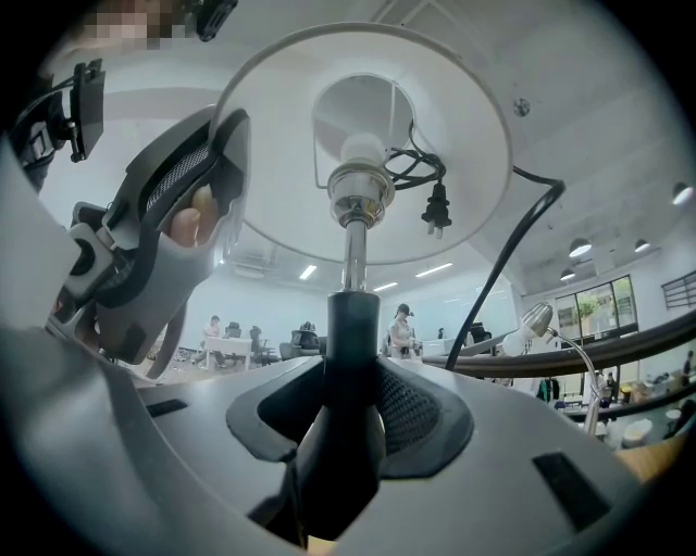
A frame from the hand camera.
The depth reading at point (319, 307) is 5.82m.
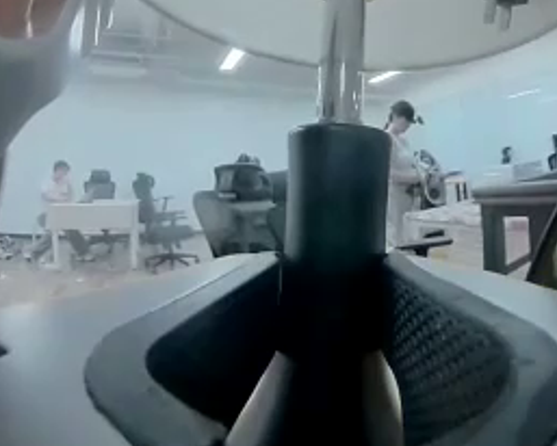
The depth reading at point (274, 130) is 5.75m.
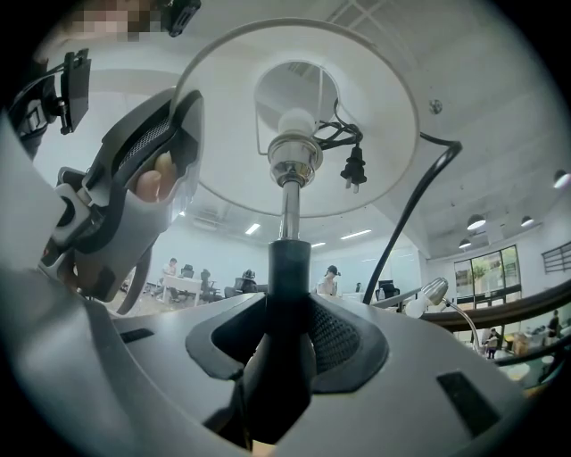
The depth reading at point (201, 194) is 3.94m.
